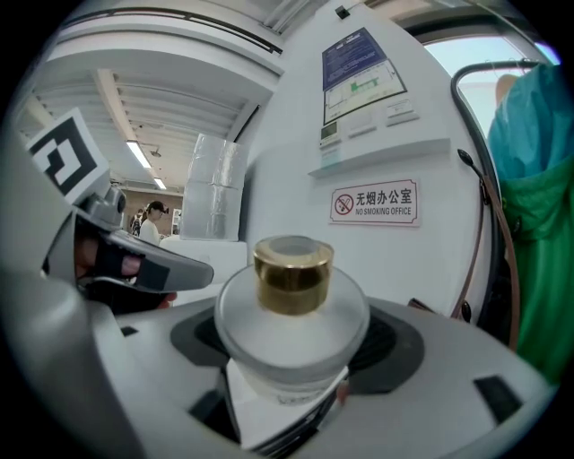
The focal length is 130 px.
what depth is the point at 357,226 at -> The camera is separated from the point at 357,226 by 35.2 cm.
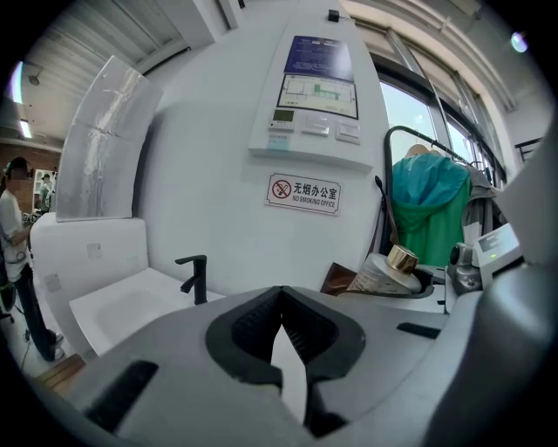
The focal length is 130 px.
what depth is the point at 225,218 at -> The camera is separated from the point at 225,218 by 45.4 cm.
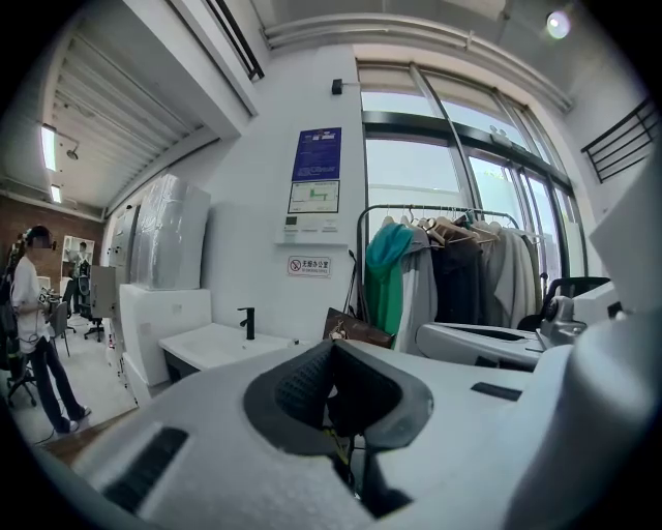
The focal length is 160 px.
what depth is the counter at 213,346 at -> The camera is separated from the counter at 213,346 by 60.6 cm.
